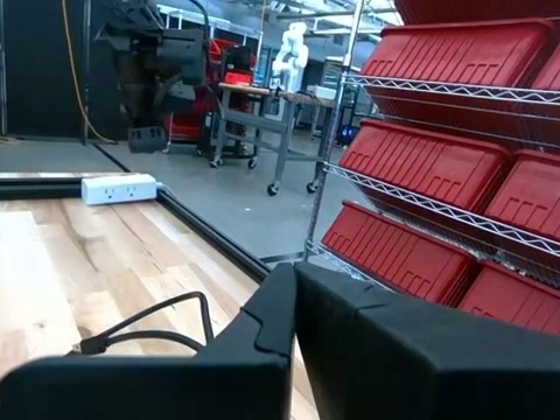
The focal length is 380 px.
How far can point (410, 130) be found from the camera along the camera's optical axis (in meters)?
1.315

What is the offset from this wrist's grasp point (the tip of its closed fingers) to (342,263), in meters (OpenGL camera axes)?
(0.239, -0.189, -1.397)

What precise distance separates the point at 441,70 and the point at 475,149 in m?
0.260

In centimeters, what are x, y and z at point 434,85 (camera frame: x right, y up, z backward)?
(42.5, 34.3, -107.7)

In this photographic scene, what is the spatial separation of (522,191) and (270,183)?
3117 mm

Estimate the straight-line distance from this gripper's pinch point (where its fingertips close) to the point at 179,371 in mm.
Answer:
77

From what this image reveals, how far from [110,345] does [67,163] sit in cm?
345.7

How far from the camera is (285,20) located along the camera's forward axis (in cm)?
430.0

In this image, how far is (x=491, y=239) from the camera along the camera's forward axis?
1.146 metres

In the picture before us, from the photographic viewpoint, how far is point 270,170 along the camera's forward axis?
456.7 cm

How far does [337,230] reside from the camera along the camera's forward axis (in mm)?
1554

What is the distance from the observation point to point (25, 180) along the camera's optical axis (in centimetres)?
67.0

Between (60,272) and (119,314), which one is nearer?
(119,314)

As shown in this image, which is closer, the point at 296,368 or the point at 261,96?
the point at 296,368

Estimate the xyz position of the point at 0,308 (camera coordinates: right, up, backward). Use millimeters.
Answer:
(-279, -99, -356)

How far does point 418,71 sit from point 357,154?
1.239 ft

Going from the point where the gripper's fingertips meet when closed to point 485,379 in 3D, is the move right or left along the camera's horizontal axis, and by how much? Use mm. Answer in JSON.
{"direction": "right", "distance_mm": 16}

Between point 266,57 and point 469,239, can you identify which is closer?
point 469,239

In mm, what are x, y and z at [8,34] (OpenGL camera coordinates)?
(-2592, 1680, -3426)

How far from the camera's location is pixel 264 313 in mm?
72

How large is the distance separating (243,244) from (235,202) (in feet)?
2.870

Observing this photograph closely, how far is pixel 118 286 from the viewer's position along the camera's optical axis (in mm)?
435

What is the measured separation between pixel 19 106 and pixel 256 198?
258.4 cm

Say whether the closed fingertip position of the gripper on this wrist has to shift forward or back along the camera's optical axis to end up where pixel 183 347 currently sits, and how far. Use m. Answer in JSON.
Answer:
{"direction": "forward", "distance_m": 0.249}

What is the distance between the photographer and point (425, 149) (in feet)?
4.152

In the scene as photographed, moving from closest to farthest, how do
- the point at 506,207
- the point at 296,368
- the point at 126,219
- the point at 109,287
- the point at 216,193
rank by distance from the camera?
the point at 296,368, the point at 109,287, the point at 126,219, the point at 506,207, the point at 216,193

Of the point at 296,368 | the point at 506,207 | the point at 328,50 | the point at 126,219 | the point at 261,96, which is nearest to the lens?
the point at 296,368
